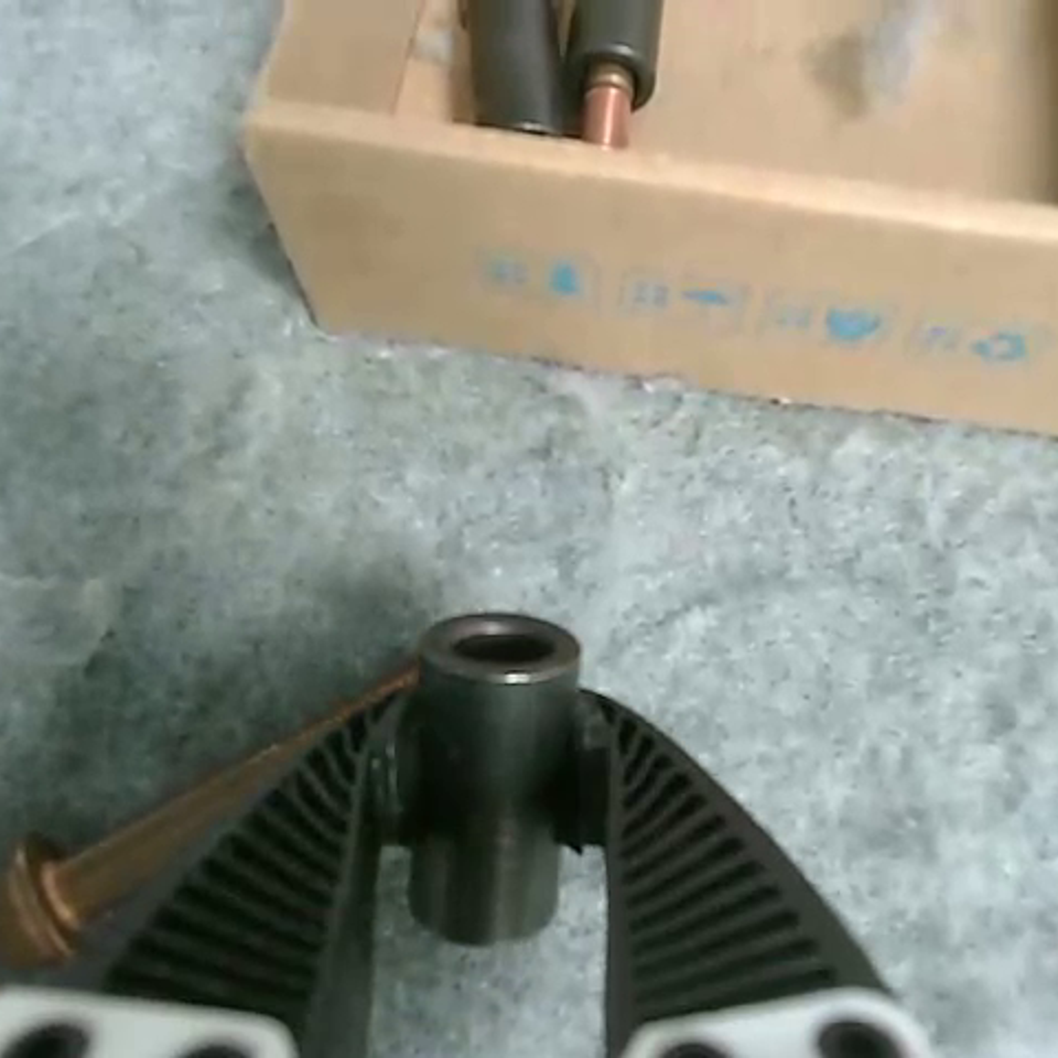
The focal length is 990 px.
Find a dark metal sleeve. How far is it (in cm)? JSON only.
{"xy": [494, 699], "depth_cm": 11.1}
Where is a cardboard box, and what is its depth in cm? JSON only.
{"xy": [975, 252], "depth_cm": 13.2}
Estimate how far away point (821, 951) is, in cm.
8.3
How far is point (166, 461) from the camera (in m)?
0.17
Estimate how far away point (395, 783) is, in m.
0.11
